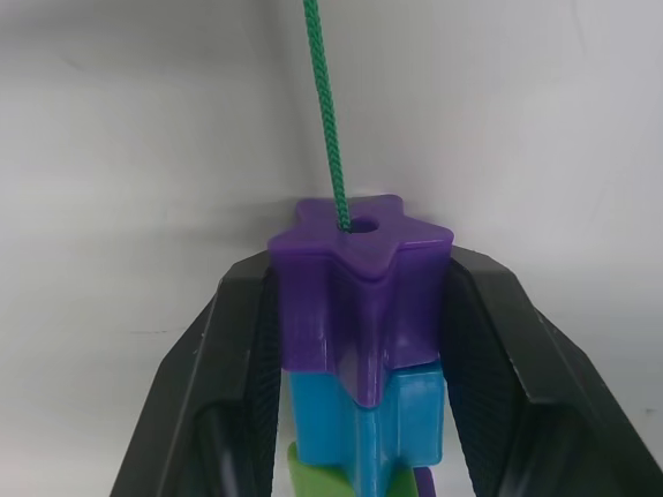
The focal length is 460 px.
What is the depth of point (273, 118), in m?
0.09
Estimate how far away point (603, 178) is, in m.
0.09
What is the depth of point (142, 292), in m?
0.11
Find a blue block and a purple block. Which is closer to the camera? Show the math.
Blue block: at (349, 436), depth ~ 9.8 cm
Purple block: at (359, 292), depth ~ 7.5 cm
Comparison: 7.5 < 9.8
Closer: purple block
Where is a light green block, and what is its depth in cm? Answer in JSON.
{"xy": [310, 480], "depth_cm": 10.9}
